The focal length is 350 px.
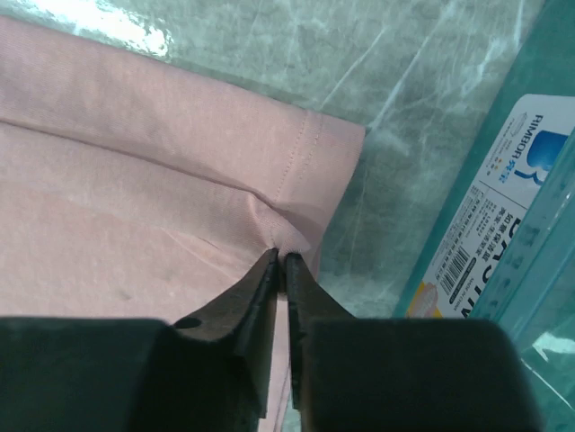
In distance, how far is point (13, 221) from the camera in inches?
6.04

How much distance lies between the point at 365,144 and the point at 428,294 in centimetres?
7.2

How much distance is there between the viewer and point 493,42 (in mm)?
149

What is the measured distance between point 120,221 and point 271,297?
3.74 inches

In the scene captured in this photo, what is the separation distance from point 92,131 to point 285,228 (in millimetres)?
90

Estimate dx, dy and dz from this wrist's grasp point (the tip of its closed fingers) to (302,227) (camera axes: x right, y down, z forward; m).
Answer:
(0.009, -0.012, 0.014)

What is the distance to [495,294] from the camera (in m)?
0.109

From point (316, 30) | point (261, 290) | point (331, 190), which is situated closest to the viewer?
point (261, 290)

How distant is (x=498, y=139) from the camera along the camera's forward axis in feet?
0.450

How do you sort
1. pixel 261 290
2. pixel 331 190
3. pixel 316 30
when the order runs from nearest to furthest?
pixel 261 290, pixel 316 30, pixel 331 190

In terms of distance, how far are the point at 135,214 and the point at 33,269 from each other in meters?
0.056

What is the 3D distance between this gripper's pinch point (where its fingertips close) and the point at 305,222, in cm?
2.3

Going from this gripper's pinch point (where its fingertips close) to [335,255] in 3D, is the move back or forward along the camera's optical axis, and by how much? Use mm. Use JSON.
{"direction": "forward", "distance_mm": 28}

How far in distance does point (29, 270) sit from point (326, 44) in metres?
0.167

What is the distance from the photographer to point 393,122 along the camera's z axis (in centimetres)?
15.7

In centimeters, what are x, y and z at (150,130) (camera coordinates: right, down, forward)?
(-6.0, -3.4, 14.6)

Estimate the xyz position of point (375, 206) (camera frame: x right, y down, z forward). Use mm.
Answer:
(39, -4, 170)

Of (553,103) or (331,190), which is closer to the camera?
(553,103)

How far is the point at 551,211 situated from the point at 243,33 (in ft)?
0.402

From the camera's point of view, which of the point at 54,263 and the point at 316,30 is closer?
the point at 316,30

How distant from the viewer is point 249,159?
15.4 centimetres

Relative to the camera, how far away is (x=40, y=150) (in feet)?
0.473

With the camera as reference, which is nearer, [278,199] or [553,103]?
[553,103]

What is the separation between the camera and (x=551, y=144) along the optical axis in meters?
0.108

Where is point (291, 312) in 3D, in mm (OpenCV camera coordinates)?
(-1, 23, 83)

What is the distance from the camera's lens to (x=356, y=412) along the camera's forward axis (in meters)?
0.029

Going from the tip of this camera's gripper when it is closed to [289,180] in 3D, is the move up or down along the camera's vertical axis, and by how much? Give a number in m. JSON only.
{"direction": "up", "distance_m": 0.033}
